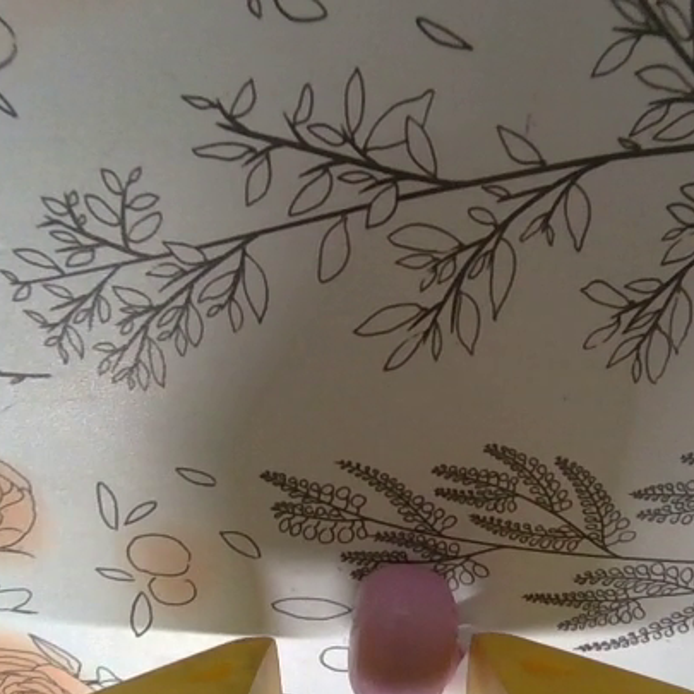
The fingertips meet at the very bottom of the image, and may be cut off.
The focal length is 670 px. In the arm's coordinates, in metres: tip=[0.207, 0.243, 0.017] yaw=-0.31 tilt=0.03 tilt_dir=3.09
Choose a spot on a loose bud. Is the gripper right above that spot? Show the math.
Loose bud: pixel (405, 638)
Going straight down, the gripper lands at: (375, 665)
Gap right in the picture ≈ 0.004 m
Gap up in the picture ≈ 0.007 m
Picture right, in the arm's axes = (cos(yaw), sin(yaw)) = (cos(-0.31), sin(-0.31)) = (0.952, -0.305)
Picture up, in the arm's axes = (-sin(yaw), cos(yaw)) = (0.305, 0.952)
Move = gap right × picture right + gap up × picture up = 0.004 × (0.952, -0.305) + 0.007 × (0.305, 0.952) = (0.006, 0.005) m
Target = tip + move = (0.207, 0.243) + (0.006, 0.005) = (0.213, 0.248) m
Length of the move = √(0.006² + 0.005²) = 0.008 m
Lined up (within 0.02 m)? 0.008 < 0.02, so yes
